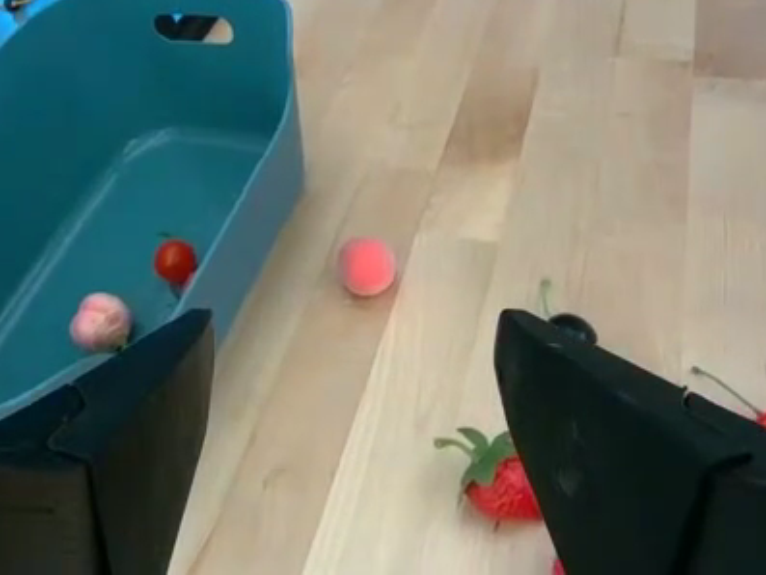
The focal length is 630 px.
Q1. The stem at x=699, y=371: still ahead of the fingertips after they advance 200 mm in the direction they face?
A1. Nope.

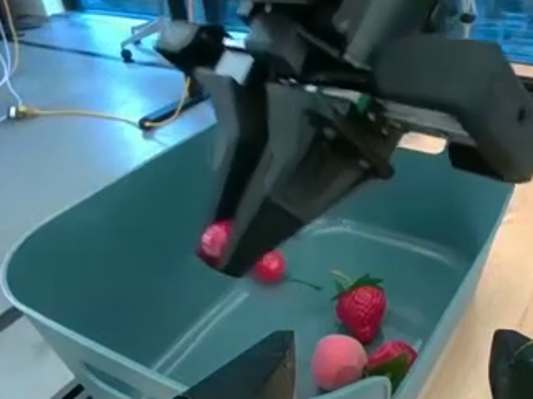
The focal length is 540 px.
Q2. The strawberry at x=360, y=298: still ahead of the fingertips after they advance 90 mm in the direction they face?
A2. Yep.

